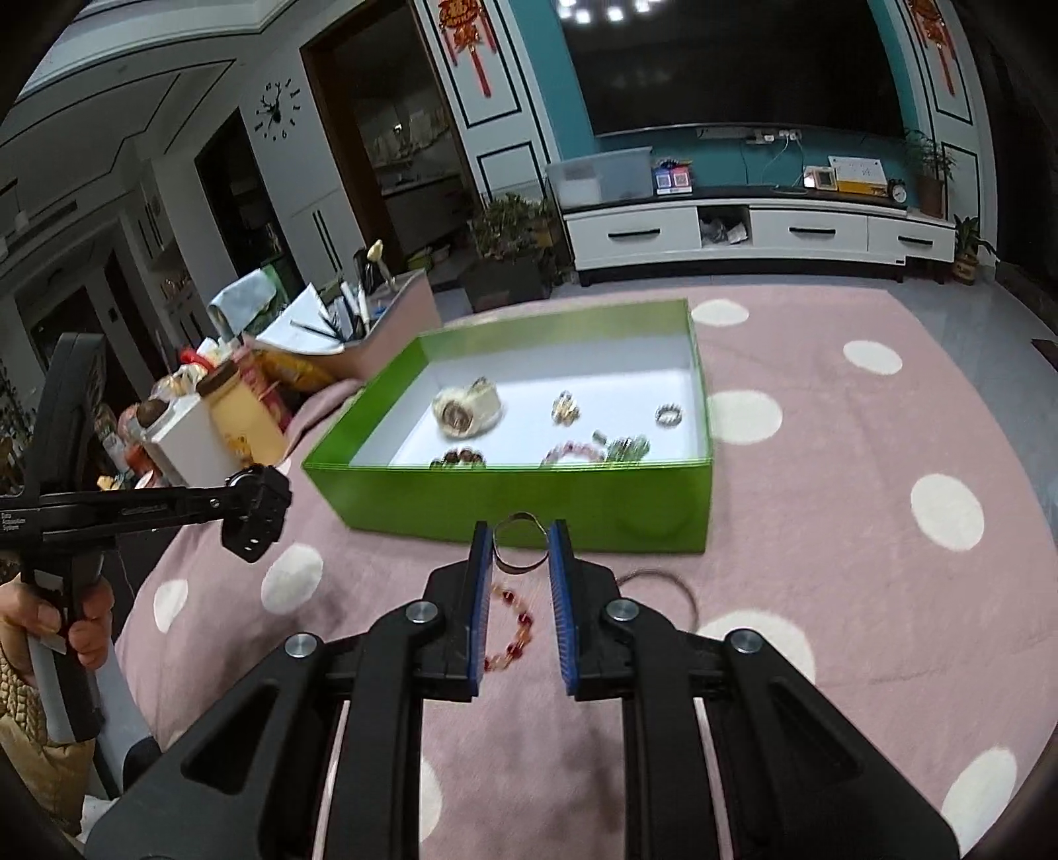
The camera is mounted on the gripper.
Q1. in the image, relative to the box seen at (626, 359), is the cream-colored watch seen at (464, 413) left or right?
A1. Left.

Q2. Would the cream-colored watch seen at (464, 413) turn out narrow enough for fingers spreading to 4 inches?
A2. Yes.

